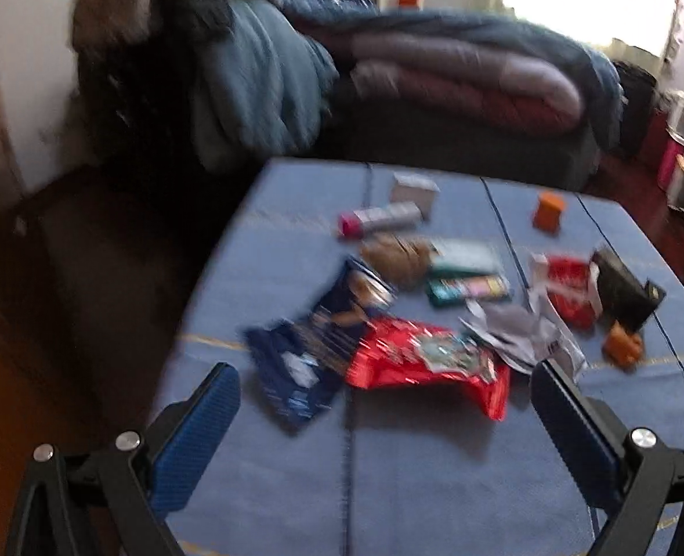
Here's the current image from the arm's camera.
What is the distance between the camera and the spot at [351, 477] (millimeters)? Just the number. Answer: 195
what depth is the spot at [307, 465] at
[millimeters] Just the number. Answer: 201
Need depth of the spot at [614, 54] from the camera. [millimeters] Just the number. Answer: 1826
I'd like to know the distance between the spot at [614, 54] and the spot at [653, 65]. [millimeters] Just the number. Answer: 366
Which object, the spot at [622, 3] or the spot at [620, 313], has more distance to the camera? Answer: spot at [622, 3]
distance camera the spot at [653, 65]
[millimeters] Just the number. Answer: 1616
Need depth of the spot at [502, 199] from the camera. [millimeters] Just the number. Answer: 435
